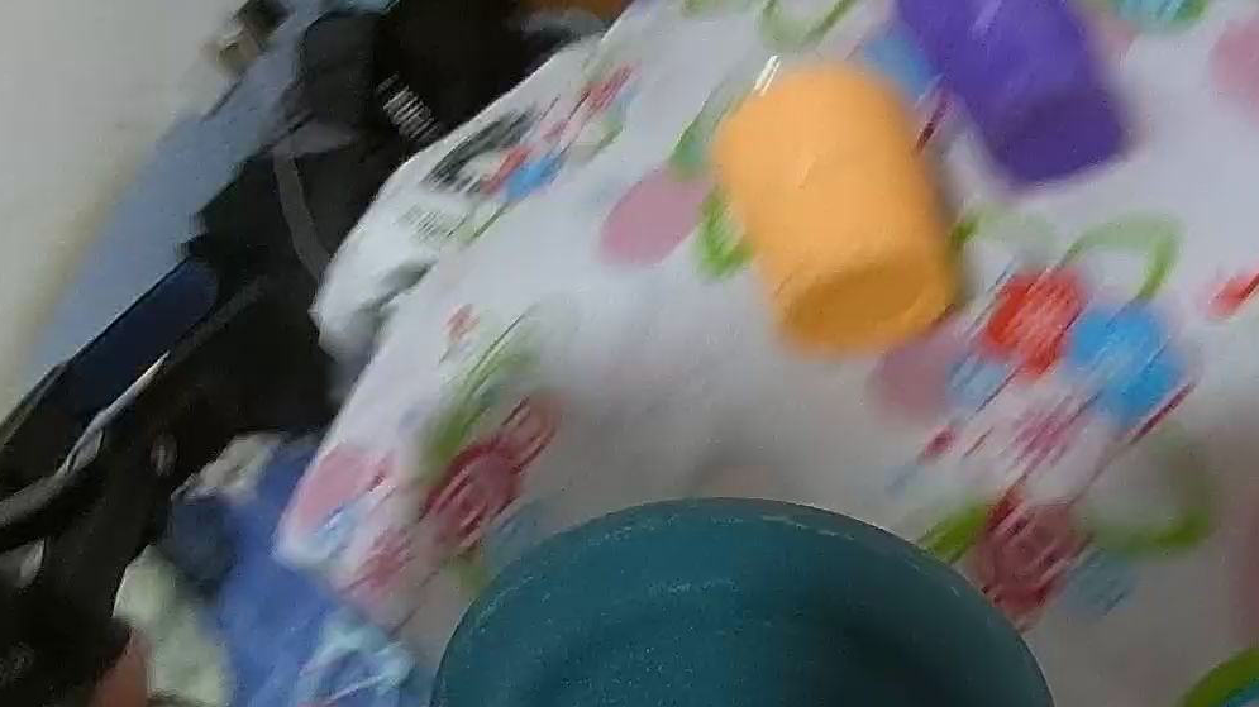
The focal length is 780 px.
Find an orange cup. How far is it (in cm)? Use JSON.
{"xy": [823, 177], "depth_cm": 20.9}
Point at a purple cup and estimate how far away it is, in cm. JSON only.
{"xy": [985, 5], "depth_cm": 20.7}
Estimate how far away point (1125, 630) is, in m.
0.172
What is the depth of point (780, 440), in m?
0.247
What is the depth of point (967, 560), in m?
0.201
